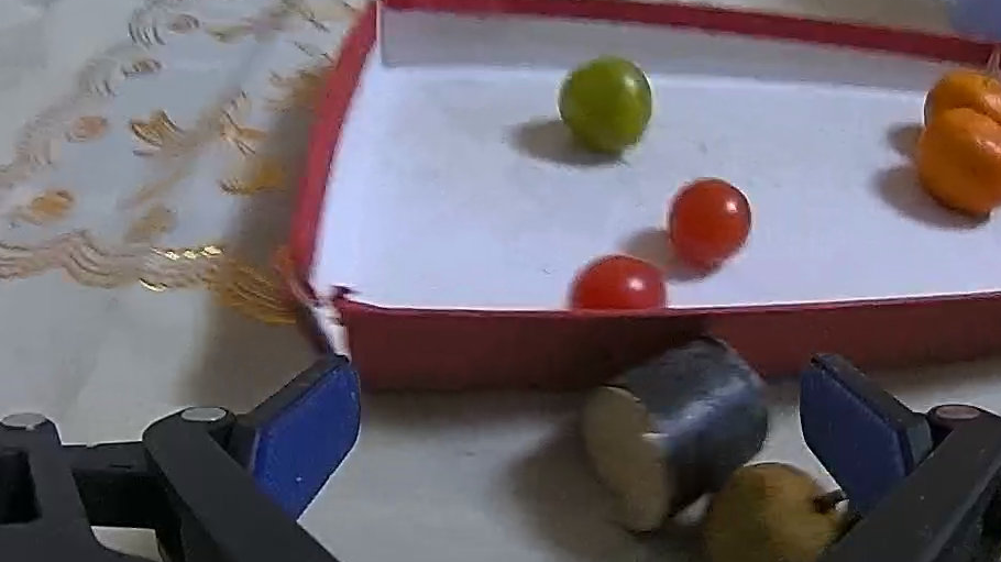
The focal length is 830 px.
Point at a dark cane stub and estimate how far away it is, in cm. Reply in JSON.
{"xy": [679, 445], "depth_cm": 16.0}
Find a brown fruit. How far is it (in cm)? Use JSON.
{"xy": [772, 528], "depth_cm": 15.3}
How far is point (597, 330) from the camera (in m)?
0.186
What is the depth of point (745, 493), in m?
0.159
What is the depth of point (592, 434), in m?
0.177
